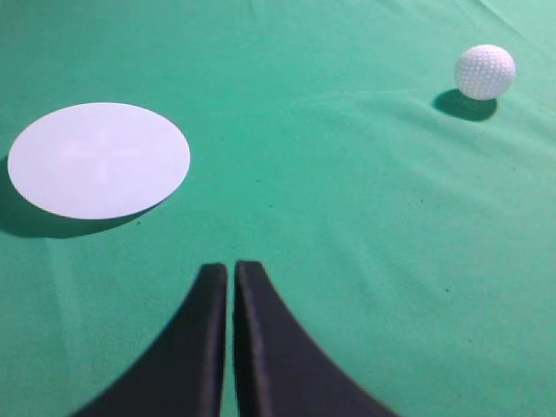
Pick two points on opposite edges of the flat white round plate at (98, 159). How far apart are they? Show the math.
Actual span ≈ 10.9 cm
Edges: (7, 160), (189, 160)
Apparent span = 189 − 7 = 182 px
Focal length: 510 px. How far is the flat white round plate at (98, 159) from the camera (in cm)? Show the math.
Distance from the camera = focal length × actual span / apparent span = 510 × 10.9 / 182 = 30.5 cm
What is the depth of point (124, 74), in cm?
40.5
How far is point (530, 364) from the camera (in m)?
0.217
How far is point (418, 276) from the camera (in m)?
0.252
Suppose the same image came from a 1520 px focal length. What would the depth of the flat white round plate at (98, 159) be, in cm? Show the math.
Distance from the camera = focal length × actual span / apparent span = 1520 × 10.9 / 182 = 91.0 cm
